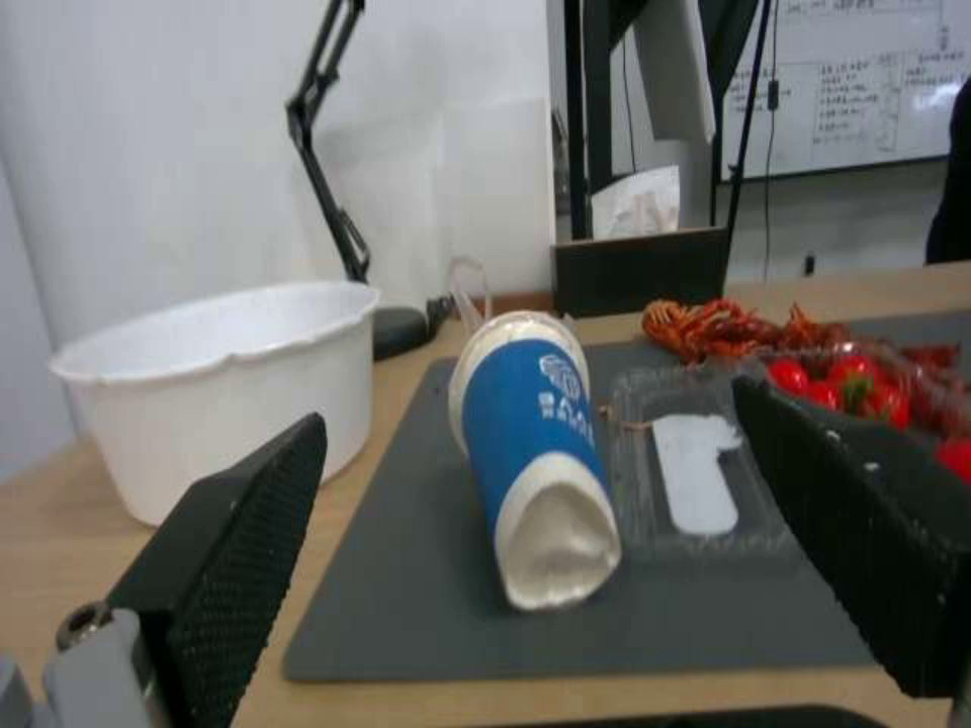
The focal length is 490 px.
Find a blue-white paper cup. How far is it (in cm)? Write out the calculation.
Position in the image: (521, 416)
Edges: (473, 471), (594, 449)
Apparent size = √((594 − 473)² + (471 − 449)²) = 123 px
Physical size ≈ 6.3 cm
Depth = focal length × physical size / apparent size = 490 × 6.3 / 123 = 25.1 cm
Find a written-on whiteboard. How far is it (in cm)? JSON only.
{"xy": [875, 72], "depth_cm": 229.9}
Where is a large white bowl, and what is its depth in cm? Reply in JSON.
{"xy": [180, 387], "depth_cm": 29.3}
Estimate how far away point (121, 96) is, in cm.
81.0
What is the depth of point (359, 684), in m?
0.219
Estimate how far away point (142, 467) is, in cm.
31.9
